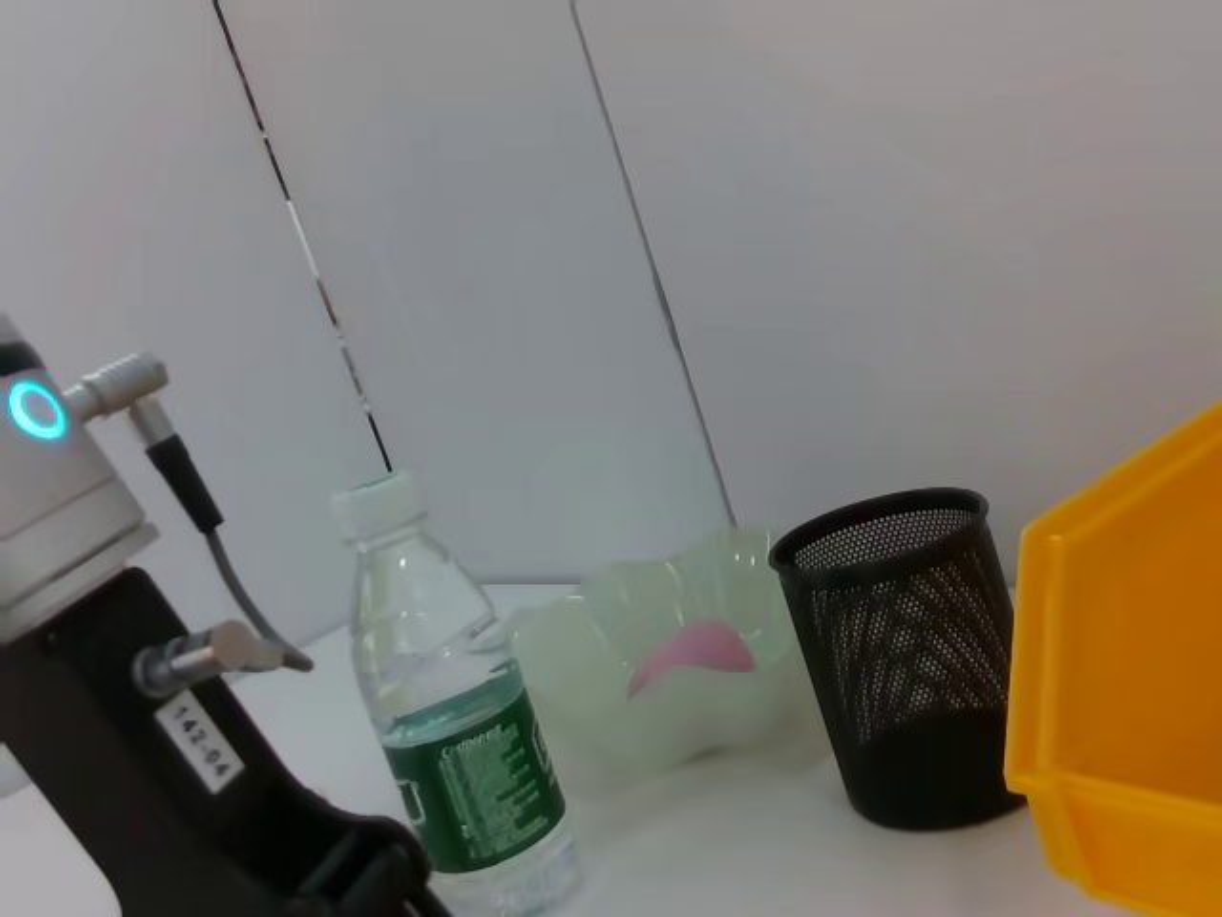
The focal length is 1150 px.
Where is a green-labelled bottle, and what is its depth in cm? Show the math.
Position in the image: (449, 726)
Edge pixels: (375, 728), (519, 672)
Size in pixels = sqrt((519 - 375)**2 + (728 - 672)**2) = 155 px
Physical size ~ 5.7 cm
Depth = focal length * physical size / size in pixels = 1150 * 5.7 / 155 = 42.3 cm
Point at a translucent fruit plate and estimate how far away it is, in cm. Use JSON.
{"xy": [575, 669], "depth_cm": 62.9}
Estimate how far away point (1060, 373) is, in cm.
55.7
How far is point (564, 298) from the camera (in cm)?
79.4
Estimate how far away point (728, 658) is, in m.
0.540
